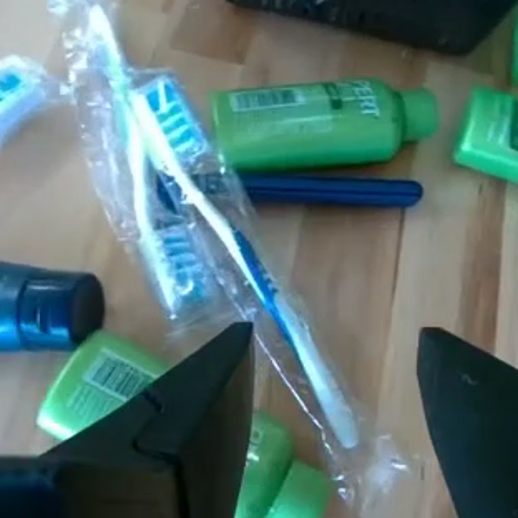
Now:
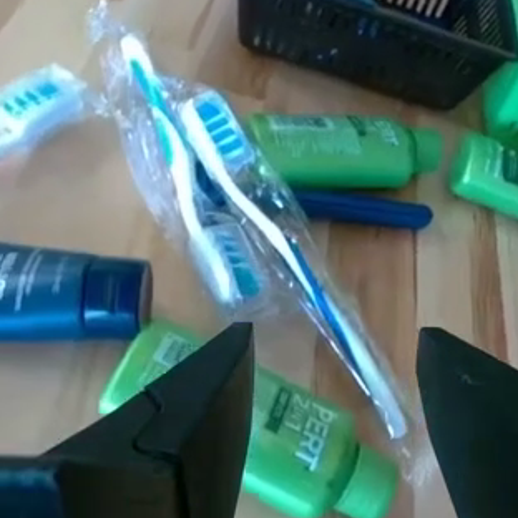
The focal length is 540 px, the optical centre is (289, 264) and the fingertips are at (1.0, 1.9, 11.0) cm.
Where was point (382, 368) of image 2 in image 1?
[334, 373]
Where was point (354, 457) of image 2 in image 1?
[282, 475]
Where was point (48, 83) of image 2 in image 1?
[9, 76]
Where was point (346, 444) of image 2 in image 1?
[273, 463]
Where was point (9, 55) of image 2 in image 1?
out of view
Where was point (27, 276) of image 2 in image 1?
out of view
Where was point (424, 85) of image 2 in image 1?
[429, 31]
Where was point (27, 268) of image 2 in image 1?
out of view
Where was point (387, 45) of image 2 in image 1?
out of view
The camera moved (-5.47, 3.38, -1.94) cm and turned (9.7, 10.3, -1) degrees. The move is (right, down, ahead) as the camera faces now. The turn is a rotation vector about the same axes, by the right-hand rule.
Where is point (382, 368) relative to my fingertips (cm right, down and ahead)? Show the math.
Same point in image 1: (334, 373)
Lens distortion: small
Corrected for the turn = (334, 373) rotated by (-9.7, -10.3, 1) degrees = (233, 473)
Shift in x = 233 - 382 = -149 px
Pixels from centre = 233 - 289 = -56 px
Depth = (focal length * move right - pixels from centre * move ahead) / shift = (540 * (-5.47) - (-56) * (-1.94)) / (-149) = (-2953.8 - 108.64) / (-149) = -3062.44 / (-149) = 20.6 cm
Right of the camera = (x - centre x) * depth / focal length = (382 - 289) * 20.6 / 540 = 3.5 cm
Down from the camera = (y - centre y) * depth / focal length = (368 - 264) * 20.6 / 540 = 4.0 cm
Offset = (right, down, depth) - fingertips = (3.5, 4.0, 20.6) - (1.0, 1.9, 11.0) = (2.5, 2.1, 9.6) cm
Between the fingers? no
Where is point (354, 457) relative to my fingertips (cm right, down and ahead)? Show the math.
Same point in image 1: (282, 475)
Lens distortion: small
Corrected for the turn = (282, 475) rotated by (-9.7, -10.3, 1) degrees = (173, 594)
Shift in x = 173 - 354 = -181 px
Pixels from centre = 173 - 289 = -116 px
Depth = (focal length * move right - pixels from centre * move ahead) / shift = (540 * (-5.47) - (-116) * (-1.94)) / (-181) = (-2953.8 - 225.04) / (-181) = -3178.84 / (-181) = 17.6 cm
Right of the camera = (x - centre x) * depth / focal length = (354 - 289) * 17.6 / 540 = 2.1 cm
Down from the camera = (y - centre y) * depth / focal length = (457 - 264) * 17.6 / 540 = 6.3 cm
Offset = (right, down, depth) - fingertips = (2.1, 6.3, 17.6) - (1.0, 1.9, 11.0) = (1.1, 4.4, 6.6) cm
Between the fingers? no
